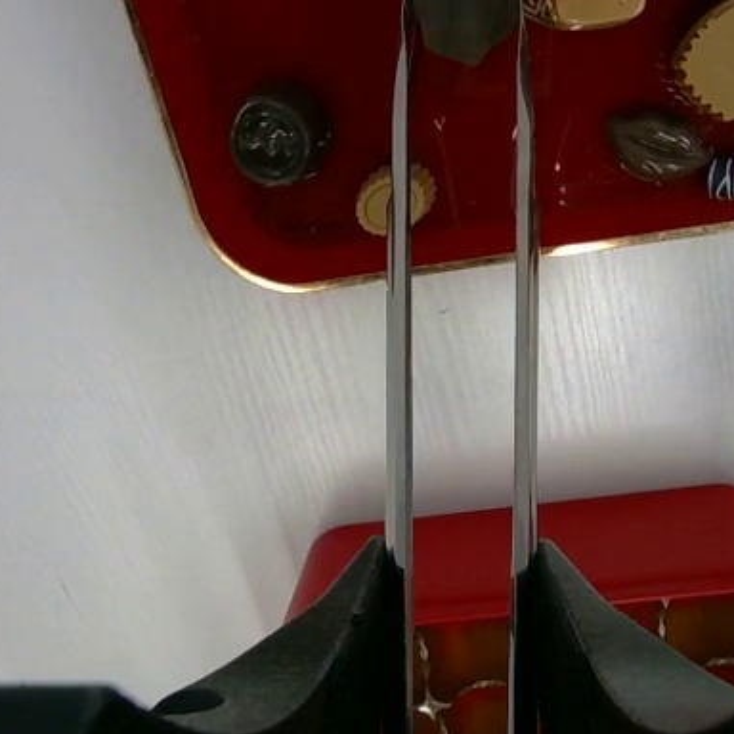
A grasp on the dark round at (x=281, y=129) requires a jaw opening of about 2.7cm.
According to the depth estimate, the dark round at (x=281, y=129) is 21.2cm from the camera.
